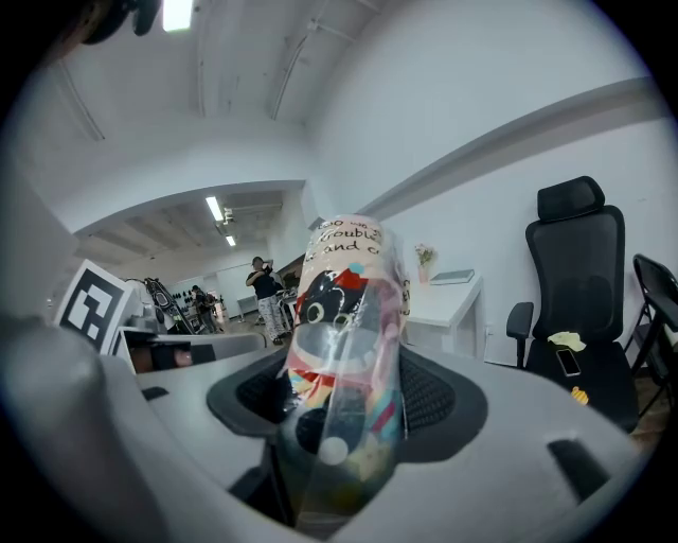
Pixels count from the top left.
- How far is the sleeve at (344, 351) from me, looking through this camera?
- The distance from the camera to the sleeve at (344, 351) is 6.1 cm.
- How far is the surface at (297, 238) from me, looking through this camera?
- The distance from the camera to the surface at (297, 238) is 309.4 cm.
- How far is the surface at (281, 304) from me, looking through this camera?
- The distance from the camera to the surface at (281, 304) is 220.7 cm.
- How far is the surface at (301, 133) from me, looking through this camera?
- The distance from the camera to the surface at (301, 133) is 171.1 cm.
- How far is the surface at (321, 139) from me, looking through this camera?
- The distance from the camera to the surface at (321, 139) is 152.2 cm.
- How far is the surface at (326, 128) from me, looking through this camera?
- The distance from the camera to the surface at (326, 128) is 139.5 cm.
